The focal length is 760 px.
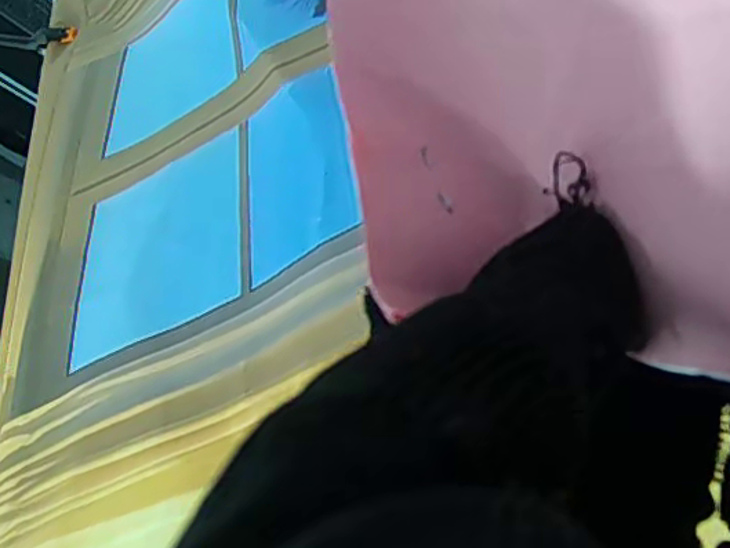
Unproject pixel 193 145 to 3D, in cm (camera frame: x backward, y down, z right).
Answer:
(-84.6, -13.4, -16.9)

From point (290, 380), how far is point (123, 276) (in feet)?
0.876

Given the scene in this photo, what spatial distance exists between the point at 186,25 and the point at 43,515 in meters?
0.567

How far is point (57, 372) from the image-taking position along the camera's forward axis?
2.591 feet

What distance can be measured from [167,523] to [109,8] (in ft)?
2.448

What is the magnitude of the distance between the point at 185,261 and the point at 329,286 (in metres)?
0.186

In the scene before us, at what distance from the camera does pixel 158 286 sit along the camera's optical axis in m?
0.771

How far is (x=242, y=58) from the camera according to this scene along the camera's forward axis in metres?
0.865

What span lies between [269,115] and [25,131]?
8.230 ft

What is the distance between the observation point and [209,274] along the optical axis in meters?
0.738

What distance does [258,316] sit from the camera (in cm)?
67.5

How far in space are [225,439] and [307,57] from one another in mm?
393

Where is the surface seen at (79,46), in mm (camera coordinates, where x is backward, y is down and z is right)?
(-1103, -300, -362)

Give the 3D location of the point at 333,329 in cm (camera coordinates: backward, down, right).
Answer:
(-61.8, 4.4, -2.1)

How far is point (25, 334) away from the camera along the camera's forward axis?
851 millimetres

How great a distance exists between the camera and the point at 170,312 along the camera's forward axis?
2.437ft

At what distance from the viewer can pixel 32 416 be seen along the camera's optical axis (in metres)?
0.776

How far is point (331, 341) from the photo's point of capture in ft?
2.008
